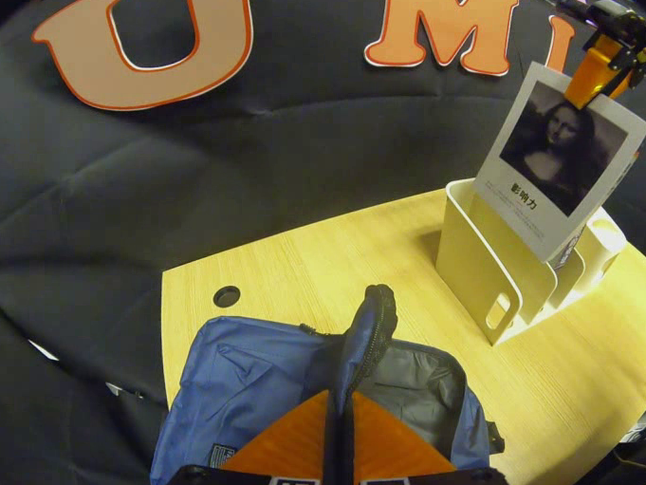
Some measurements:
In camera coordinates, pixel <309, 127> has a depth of 0.500 m.
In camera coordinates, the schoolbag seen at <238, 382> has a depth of 0.328 m.
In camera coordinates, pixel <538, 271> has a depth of 0.394 m.
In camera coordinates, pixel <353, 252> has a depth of 0.640 m.
